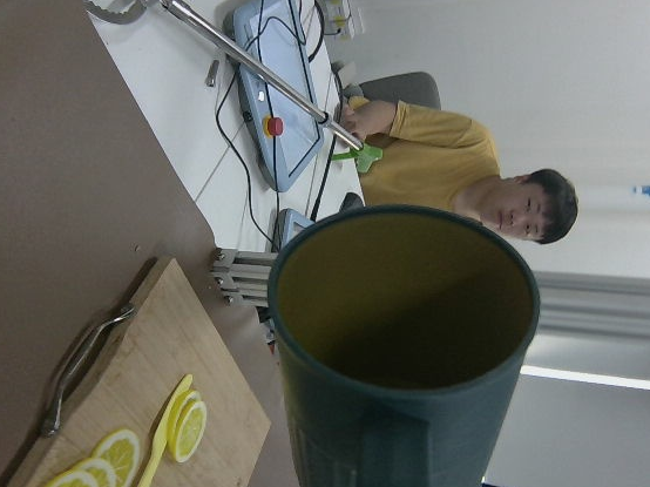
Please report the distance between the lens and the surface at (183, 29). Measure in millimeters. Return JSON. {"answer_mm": 698}
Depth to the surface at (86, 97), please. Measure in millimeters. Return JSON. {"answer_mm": 423}
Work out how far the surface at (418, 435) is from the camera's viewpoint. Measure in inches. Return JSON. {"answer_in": 4.7}
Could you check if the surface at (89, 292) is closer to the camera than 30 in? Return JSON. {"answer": true}
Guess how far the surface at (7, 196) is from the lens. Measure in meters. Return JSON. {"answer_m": 0.365}
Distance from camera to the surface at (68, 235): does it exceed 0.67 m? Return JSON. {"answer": false}
